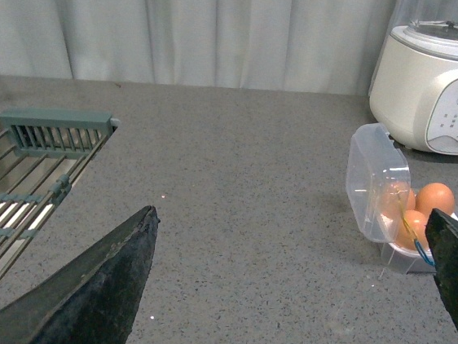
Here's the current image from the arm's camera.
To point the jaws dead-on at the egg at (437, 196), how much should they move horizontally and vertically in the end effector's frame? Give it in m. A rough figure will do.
In the tool frame, pointing the fingers straight at the egg at (437, 196) calls for a shift of 0.19 m to the right and 0.15 m down.
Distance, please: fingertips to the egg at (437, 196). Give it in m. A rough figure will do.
The egg at (437, 196) is located 0.33 m from the end effector's fingertips.
